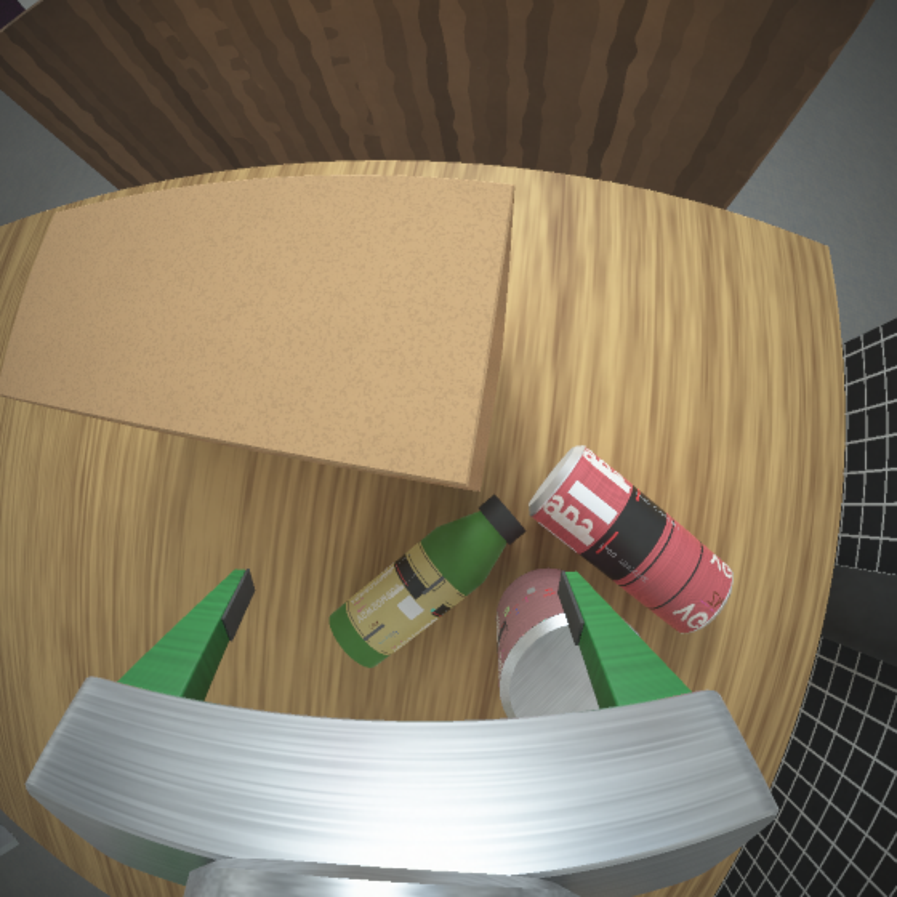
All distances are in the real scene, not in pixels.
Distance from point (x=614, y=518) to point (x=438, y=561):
10 cm
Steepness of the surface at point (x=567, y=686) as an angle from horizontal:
0°
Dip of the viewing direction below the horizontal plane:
82°
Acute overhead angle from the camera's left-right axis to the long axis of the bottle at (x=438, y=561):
40°
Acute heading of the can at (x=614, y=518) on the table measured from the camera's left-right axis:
39°
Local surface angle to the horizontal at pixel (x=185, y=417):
0°
